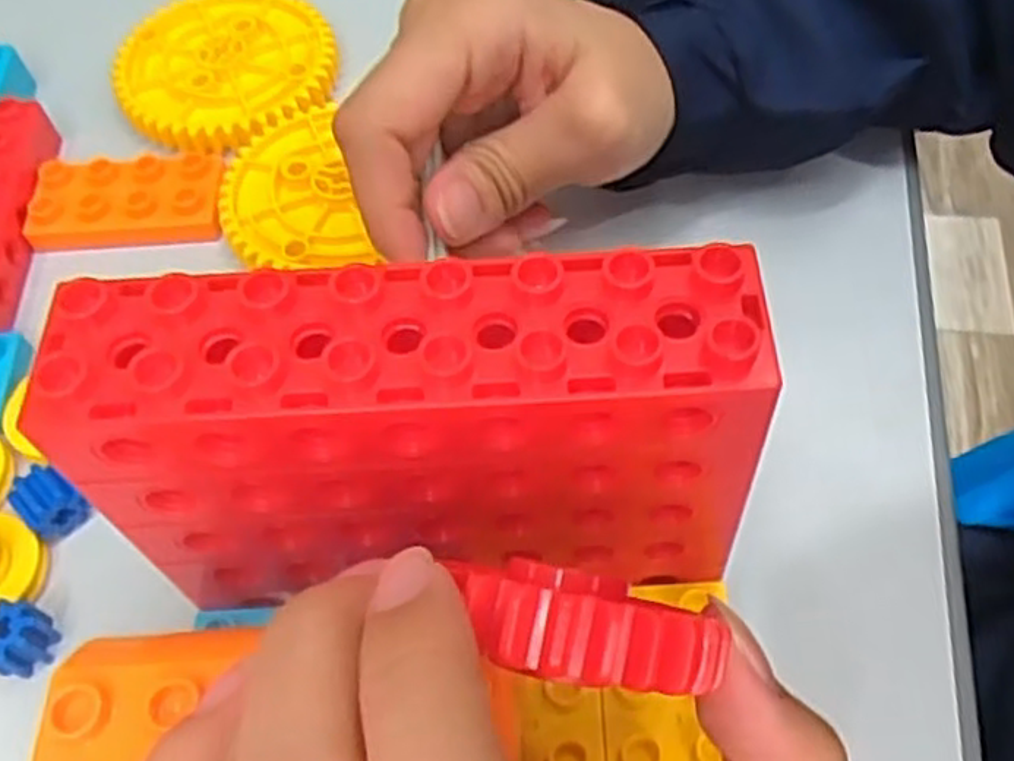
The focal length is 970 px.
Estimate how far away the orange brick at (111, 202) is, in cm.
32.9
